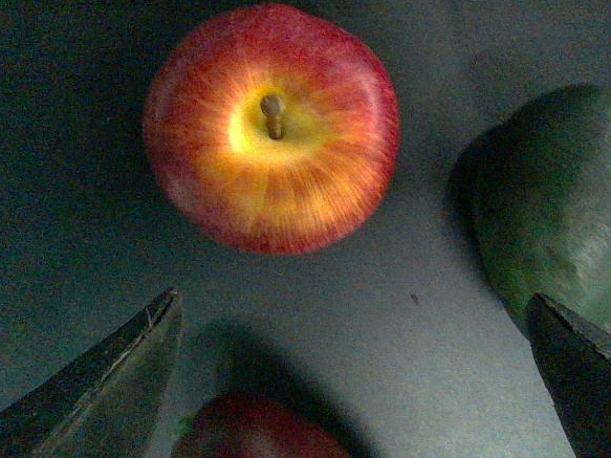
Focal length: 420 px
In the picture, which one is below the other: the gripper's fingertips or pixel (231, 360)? Pixel (231, 360).
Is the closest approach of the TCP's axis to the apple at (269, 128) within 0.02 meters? No.
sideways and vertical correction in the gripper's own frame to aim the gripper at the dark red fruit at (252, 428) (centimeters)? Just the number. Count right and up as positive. -3.3, -7.4
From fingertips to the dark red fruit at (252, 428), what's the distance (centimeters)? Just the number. 8.2
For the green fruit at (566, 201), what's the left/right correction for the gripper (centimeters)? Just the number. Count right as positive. 6.9
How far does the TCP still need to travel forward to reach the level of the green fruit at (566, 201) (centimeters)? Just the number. 3.9
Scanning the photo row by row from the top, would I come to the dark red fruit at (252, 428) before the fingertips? No.
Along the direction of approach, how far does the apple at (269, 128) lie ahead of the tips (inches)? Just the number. 1.7
